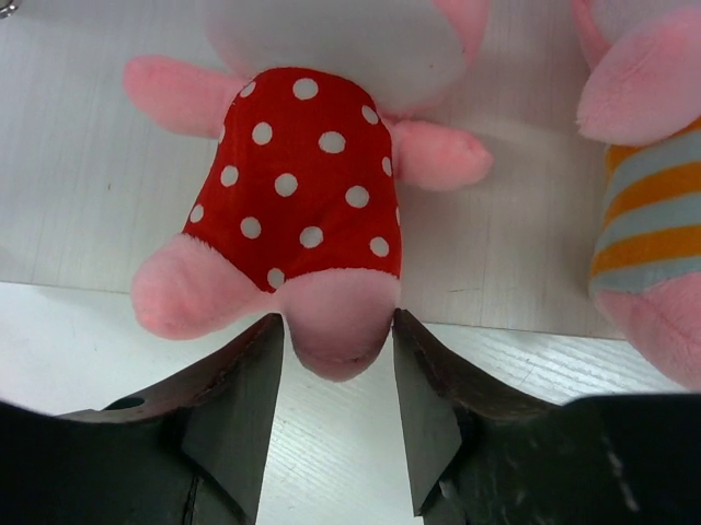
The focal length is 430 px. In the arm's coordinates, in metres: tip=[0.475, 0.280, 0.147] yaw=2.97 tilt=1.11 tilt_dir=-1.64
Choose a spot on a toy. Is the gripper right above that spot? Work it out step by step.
Toy: pixel (290, 232)
Where the gripper would land: (337, 321)
Error right in the image ≈ -0.010 m
Error up in the image ≈ 0.027 m
Image right, in the arm's axes = (cos(yaw), sin(yaw)) = (cos(2.97), sin(2.97)) = (-0.985, 0.171)
Image up, in the arm's axes = (-sin(yaw), cos(yaw)) = (-0.171, -0.985)
Move = error right × image right + error up × image up = -0.010 × (-0.985, 0.171) + 0.027 × (-0.171, -0.985) = (0.005, -0.028) m
New position = tip + move = (0.475, 0.280) + (0.005, -0.028) = (0.480, 0.252) m
Distance to move = √(0.005² + (-0.028)²) = 0.028 m
Lined up (within 0.02 m)? 0.028 ≥ 0.02, so no
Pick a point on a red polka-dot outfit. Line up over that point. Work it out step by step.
Red polka-dot outfit: pixel (298, 197)
Where the gripper would land: (337, 321)
Error right in the image ≈ -0.006 m
Error up in the image ≈ 0.036 m
Image right, in the arm's axes = (cos(yaw), sin(yaw)) = (cos(2.97), sin(2.97)) = (-0.985, 0.171)
Image up, in the arm's axes = (-sin(yaw), cos(yaw)) = (-0.171, -0.985)
Move = error right × image right + error up × image up = -0.006 × (-0.985, 0.171) + 0.036 × (-0.171, -0.985) = (0.000, -0.036) m
New position = tip + move = (0.475, 0.280) + (0.000, -0.036) = (0.475, 0.244) m
Distance to move = √(0.000² + (-0.036)²) = 0.036 m
Lined up to begin with (within 0.02 m)? 0.036 ≥ 0.02, so no
